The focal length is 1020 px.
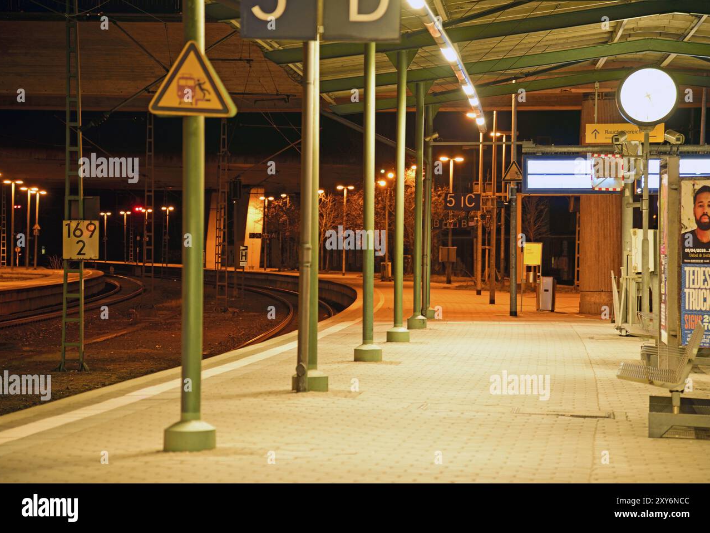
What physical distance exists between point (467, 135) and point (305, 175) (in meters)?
64.4

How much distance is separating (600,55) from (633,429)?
47.6 ft

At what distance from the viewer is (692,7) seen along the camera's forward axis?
18.8 metres

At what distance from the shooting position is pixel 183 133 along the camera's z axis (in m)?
7.84

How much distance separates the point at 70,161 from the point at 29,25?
2268cm

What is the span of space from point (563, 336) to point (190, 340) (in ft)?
47.5

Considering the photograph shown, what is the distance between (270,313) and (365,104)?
19.3m

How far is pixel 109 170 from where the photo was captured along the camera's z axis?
220 feet

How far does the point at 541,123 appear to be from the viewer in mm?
72305

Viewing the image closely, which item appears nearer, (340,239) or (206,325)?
(206,325)

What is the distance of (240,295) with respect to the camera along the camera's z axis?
165 ft

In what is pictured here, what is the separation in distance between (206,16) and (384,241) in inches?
1633

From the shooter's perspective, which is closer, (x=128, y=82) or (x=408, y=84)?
(x=408, y=84)

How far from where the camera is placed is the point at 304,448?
8078mm

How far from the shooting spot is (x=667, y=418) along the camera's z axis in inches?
356

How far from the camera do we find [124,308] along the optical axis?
1571 inches

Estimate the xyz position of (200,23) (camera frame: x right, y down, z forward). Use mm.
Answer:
(-1207, -1897, 7981)

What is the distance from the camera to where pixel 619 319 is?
68.4ft

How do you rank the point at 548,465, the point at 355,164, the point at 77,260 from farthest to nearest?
1. the point at 355,164
2. the point at 77,260
3. the point at 548,465

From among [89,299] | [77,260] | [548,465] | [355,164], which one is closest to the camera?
[548,465]

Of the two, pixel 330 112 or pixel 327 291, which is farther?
pixel 327 291

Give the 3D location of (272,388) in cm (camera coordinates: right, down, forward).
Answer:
(-97, 143, 1200)

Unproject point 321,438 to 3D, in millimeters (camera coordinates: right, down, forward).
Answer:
(-279, 1444, 8602)
